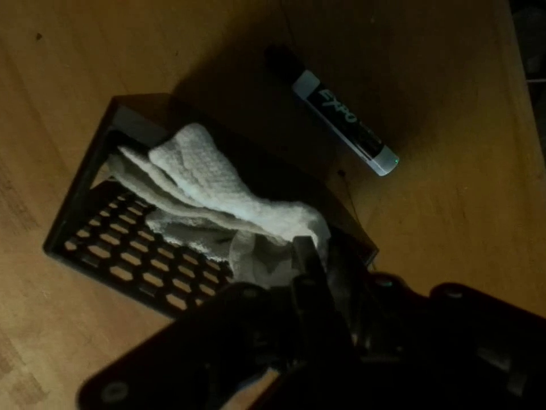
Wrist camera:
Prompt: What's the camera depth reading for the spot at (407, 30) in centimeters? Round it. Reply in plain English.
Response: 30 centimetres or so.

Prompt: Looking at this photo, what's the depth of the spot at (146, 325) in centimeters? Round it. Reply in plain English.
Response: Looks like 35 centimetres.

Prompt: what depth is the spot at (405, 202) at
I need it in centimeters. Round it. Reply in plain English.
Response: The depth is 33 centimetres.

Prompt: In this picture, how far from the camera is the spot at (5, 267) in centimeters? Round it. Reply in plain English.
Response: It's roughly 32 centimetres from the lens.

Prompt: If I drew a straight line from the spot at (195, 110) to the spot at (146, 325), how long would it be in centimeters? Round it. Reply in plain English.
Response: ~18 centimetres

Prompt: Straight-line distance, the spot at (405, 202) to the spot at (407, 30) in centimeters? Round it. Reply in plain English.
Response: I'd say 12 centimetres.

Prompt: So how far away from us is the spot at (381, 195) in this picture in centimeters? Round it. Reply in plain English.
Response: The camera is 33 centimetres from the spot at (381, 195).

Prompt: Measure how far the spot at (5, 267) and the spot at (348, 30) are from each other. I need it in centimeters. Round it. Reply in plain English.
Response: It's about 32 centimetres.

